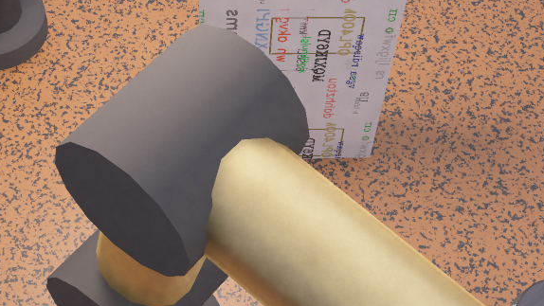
Of the box at (316,26) and pixel (502,88), the one in front from the camera's view is the box at (316,26).
Going straight from the box at (316,26) to pixel (338,126) covers 162mm.
The camera sees pixel (230,229) at a depth of 575mm.
The camera is separated from pixel (338,126) by 1047mm.
Depth-wise, of pixel (388,103) and pixel (534,292), the nearer is pixel (534,292).
From where the picture was taken, pixel (334,99) is about 1007mm away.
In camera coordinates, pixel (24,47) has a depth of 1129mm.
